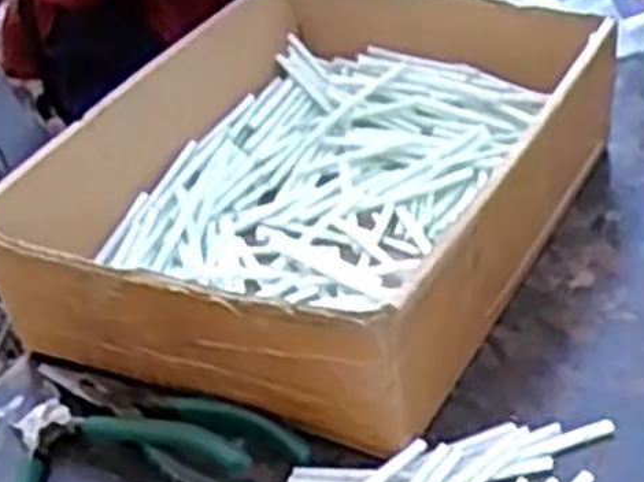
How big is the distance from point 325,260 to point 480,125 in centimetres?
14.1

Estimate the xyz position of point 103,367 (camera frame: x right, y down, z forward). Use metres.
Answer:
(-0.112, 0.065, 0.568)

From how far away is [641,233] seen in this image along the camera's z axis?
2.044 feet

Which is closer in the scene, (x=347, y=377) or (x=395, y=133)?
(x=347, y=377)

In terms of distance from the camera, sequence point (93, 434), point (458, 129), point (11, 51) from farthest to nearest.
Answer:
point (11, 51) → point (458, 129) → point (93, 434)

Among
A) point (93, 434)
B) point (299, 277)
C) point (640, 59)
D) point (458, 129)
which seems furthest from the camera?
point (640, 59)

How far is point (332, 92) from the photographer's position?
28.76 inches

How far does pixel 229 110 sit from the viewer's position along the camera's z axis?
71.3 cm

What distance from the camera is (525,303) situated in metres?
0.58

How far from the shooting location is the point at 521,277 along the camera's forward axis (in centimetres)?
59.6

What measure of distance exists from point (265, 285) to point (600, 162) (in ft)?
0.78

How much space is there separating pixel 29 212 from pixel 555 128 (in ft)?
0.91

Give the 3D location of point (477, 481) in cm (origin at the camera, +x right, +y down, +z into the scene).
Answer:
(6.9, 10.6, 47.7)

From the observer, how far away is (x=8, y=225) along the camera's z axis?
0.56 metres

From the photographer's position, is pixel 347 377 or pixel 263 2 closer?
pixel 347 377

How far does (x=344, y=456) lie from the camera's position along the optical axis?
511 mm

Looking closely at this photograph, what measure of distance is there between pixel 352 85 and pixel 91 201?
0.20 metres

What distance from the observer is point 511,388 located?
530 millimetres

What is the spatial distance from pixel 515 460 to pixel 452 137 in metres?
0.26

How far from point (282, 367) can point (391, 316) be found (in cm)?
6.5

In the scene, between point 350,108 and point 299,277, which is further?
point 350,108

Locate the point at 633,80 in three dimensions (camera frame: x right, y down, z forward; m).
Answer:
(0.217, -0.112, 0.763)

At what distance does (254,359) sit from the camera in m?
0.50
